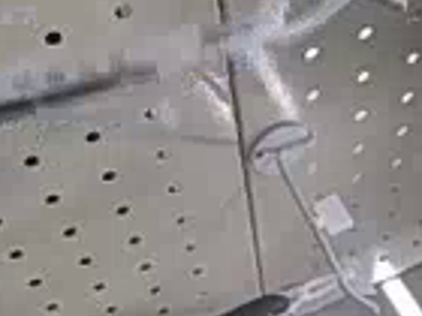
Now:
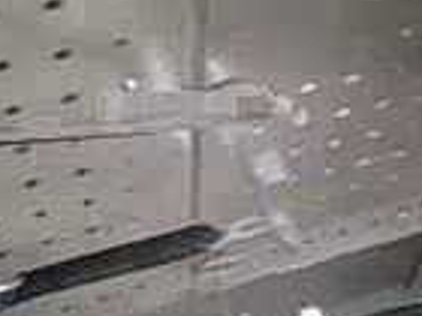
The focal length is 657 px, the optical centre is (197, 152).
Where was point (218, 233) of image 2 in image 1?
[286, 300]
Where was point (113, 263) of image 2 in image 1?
out of view
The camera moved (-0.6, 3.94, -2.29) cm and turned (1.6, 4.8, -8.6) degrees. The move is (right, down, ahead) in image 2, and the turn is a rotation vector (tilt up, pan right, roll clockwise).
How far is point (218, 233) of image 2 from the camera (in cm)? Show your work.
In image 1: (286, 300)
Lens distortion: small
Corrected for the turn = (286, 300) rotated by (-1.6, -4.8, 8.6) degrees = (207, 326)
Disparity in y = 326 - 233 = 93 px
Pixels from centre = 326 - 152 = 174 px
Depth = (focal length * move down - pixels from centre * move ahead) / disparity = (657 * 3.94 - 174 * (-2.29)) / 93 = (2588.58 - (-398.46)) / 93 = 2987.04 / 93 = 32.1 cm
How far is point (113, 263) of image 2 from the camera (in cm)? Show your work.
In image 1: out of view, so can't triangulate
Estimated depth: about 30.3 cm
